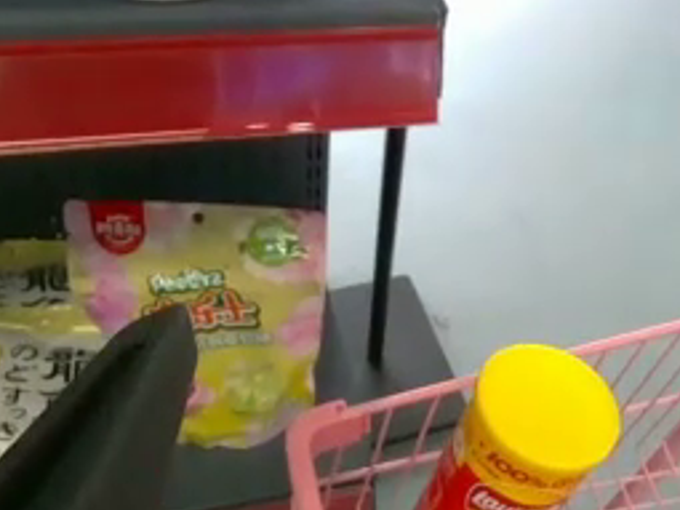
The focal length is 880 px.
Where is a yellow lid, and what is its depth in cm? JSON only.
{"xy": [545, 404], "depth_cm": 38.9}
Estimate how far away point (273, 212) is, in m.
0.580
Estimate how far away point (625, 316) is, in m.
1.544
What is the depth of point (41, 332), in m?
0.695
